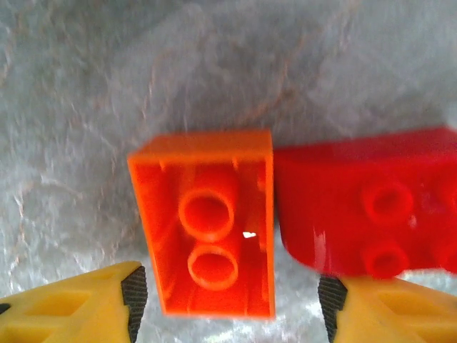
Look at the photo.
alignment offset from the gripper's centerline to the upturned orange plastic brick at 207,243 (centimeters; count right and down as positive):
-0.6, -2.5
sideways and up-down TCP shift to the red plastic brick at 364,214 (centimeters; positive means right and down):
3.1, -3.4
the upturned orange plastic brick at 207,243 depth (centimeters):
7.0
